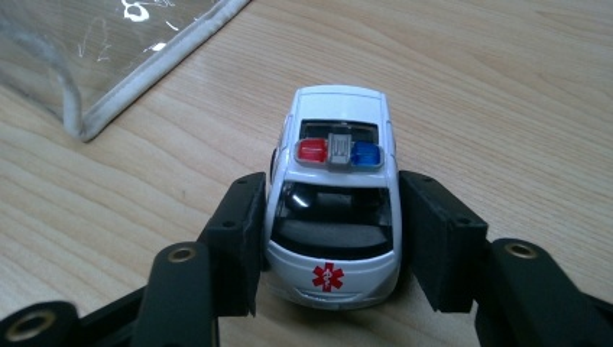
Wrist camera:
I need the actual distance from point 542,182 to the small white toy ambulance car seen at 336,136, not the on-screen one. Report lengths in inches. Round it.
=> approximately 4in
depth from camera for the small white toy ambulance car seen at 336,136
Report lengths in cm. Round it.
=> approximately 8cm
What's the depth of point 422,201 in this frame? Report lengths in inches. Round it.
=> approximately 3in
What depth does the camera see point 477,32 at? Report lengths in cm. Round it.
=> approximately 17cm
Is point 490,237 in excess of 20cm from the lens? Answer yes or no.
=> no
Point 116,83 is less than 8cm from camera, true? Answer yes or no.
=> no
